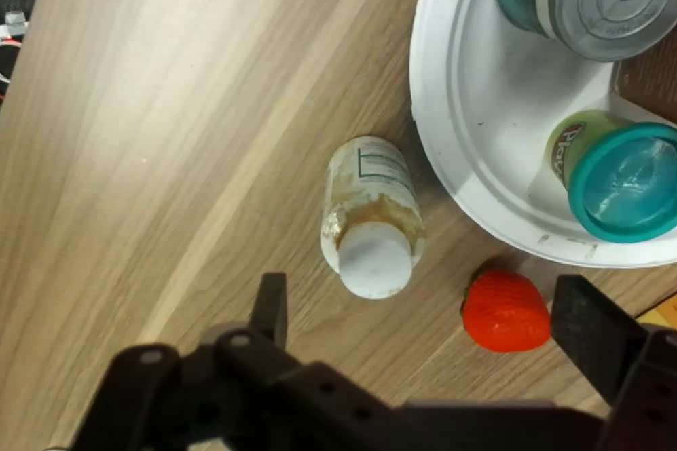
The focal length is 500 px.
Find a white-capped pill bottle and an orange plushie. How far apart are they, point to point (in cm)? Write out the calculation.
White-capped pill bottle: at (375, 207), depth ≈ 18.6 cm
Orange plushie: at (505, 311), depth ≈ 25.2 cm
Difference across the image ≈ 8.8 cm
Depth difference = 25.2 − 18.6 = 6.6 cm
Straight-line distance = √(difference across the image² + depth difference²) = √(8.8² + 6.6²) = 11.0 cm
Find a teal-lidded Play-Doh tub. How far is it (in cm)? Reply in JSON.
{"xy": [634, 180], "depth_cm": 20.4}
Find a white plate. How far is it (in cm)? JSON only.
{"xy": [481, 152], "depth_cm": 24.4}
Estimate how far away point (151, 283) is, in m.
0.303
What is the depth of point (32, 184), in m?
0.278
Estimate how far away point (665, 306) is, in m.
0.284
